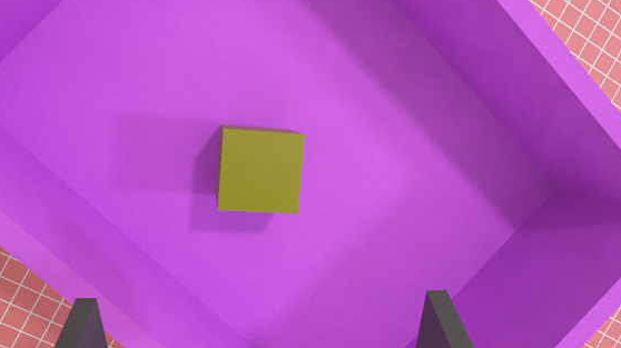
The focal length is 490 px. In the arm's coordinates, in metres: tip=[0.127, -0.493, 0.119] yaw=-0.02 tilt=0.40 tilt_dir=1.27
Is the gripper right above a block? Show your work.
Block: pixel (259, 169)
Spot straight below the gripper: (237, 231)
Gap right in the image: about 0.006 m
Gap up in the image: about 0.029 m
Image right, in the arm's axes = (cos(yaw), sin(yaw)) = (cos(-0.02), sin(-0.02)) = (1.000, -0.020)
Image up, in the arm's axes = (-sin(yaw), cos(yaw)) = (0.020, 1.000)
Move = gap right * image right + gap up * image up = 0.006 * (1.000, -0.020) + 0.029 * (0.020, 1.000) = (0.007, 0.029) m
Goal = tip + move = (0.127, -0.493) + (0.007, 0.029) = (0.134, -0.464) m
Length of the move = sqrt(0.007^2 + 0.029^2) = 0.030 m
Lined up (within 0.02 m)? 0.030 >= 0.02, so no
